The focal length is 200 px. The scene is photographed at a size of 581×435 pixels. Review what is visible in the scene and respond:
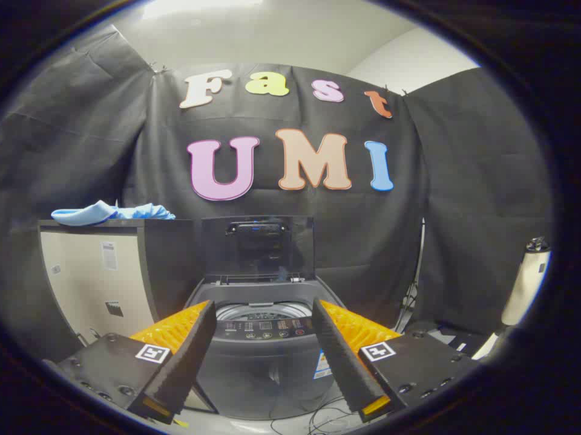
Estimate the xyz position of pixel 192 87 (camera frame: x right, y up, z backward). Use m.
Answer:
(-0.466, 0.779, -0.704)

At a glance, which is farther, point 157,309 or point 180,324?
point 157,309

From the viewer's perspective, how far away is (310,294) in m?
0.544

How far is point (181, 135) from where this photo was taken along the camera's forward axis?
70.6 cm

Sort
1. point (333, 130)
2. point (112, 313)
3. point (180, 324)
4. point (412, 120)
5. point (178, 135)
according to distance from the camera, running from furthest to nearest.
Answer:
point (412, 120), point (333, 130), point (178, 135), point (112, 313), point (180, 324)

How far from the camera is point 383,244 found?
0.895 m

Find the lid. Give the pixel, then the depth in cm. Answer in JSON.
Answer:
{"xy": [258, 248], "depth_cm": 57.9}

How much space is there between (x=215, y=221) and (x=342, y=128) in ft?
2.527

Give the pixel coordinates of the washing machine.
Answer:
[264,362]

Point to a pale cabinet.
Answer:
(100, 278)

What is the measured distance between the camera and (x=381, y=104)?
945 millimetres

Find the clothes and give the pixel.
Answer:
(112, 212)

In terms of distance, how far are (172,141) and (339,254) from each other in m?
0.941

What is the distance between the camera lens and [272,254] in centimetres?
58.6

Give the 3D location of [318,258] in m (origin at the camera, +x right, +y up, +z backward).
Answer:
(0.123, -0.198, -0.825)

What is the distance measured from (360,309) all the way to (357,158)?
2.827ft

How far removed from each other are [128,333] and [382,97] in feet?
5.492

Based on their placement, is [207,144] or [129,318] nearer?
[129,318]

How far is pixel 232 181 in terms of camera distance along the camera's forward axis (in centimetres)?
75.4

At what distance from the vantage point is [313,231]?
606 millimetres

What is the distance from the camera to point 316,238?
824 mm
